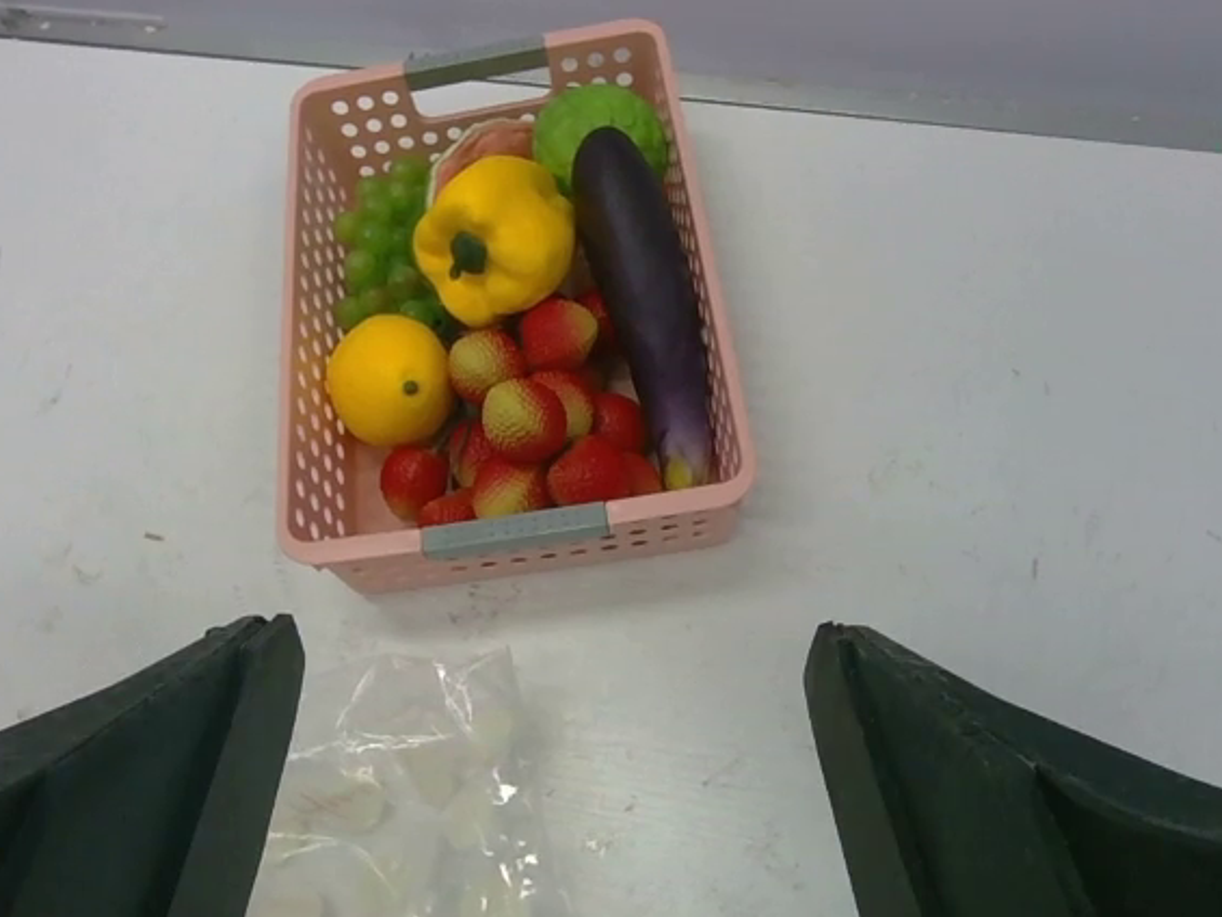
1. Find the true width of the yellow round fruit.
5.9 cm
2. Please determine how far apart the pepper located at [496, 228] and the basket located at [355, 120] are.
17.4 cm
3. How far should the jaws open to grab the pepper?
7.8 cm
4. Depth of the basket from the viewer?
54.4 cm
